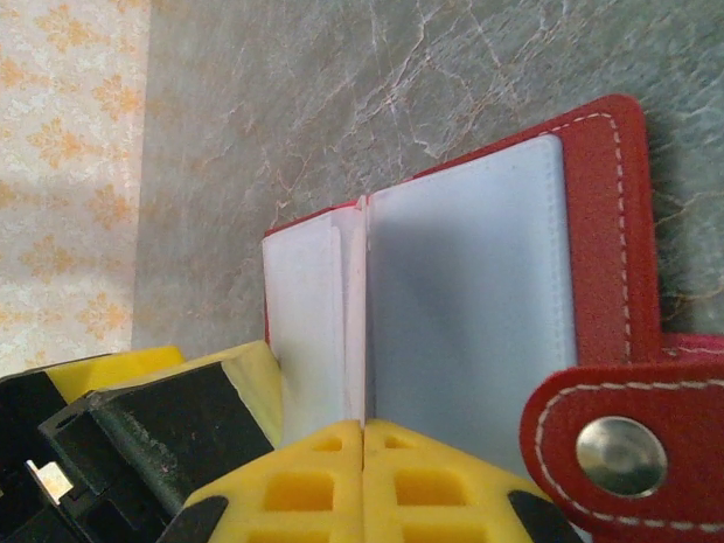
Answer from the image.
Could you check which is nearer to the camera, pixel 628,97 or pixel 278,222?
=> Pixel 628,97.
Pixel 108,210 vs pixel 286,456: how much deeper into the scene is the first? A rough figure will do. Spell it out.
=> Five hundred fourteen millimetres.
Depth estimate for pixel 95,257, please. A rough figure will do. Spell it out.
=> Five hundred eighty-three millimetres.
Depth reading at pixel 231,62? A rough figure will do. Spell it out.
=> Two hundred eighty-one millimetres.
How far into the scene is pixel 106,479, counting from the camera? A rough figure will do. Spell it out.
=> One hundred twenty millimetres.
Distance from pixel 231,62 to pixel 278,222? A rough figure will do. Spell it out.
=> One hundred thirty-five millimetres.
